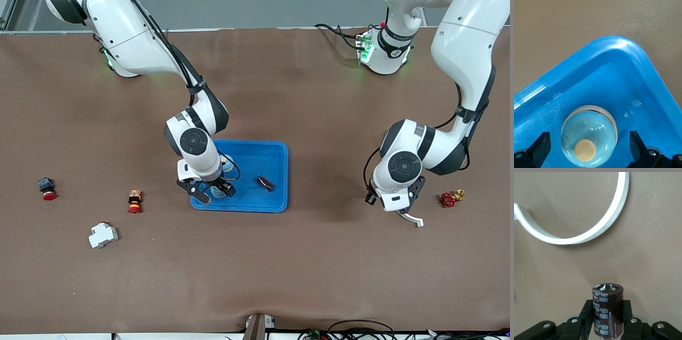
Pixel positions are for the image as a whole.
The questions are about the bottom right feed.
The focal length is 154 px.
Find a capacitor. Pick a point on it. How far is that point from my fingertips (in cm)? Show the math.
Where the fingertips would meet: pixel (607, 314), depth ≈ 16.4 cm
Capacitor: pixel (607, 308), depth ≈ 13.7 cm
Forward = object depth − fingertip depth = 13.7 − 16.4 = -2.7 cm
Right of the fingertips ≈ 0.1 cm
Down from the fingertips ≈ -1.5 cm
Straight-line distance = √(forward² + right² + down²) = √((-2.7)² + 0.1² + (-1.5)²) = 3.1 cm
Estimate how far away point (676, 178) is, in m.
0.179
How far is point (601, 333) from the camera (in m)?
0.140
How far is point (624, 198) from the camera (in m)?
0.188
